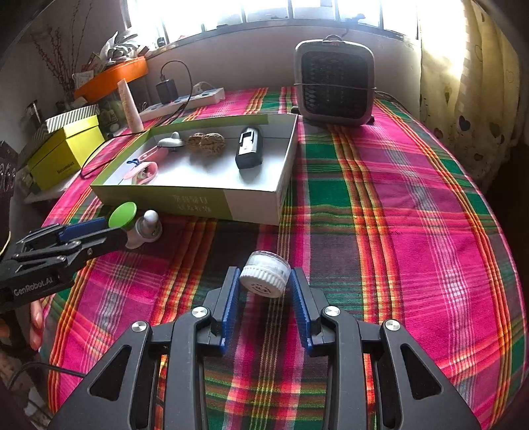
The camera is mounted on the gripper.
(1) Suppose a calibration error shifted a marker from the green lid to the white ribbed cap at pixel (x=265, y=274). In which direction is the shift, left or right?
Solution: Right
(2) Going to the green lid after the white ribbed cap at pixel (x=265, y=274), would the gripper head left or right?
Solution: Left
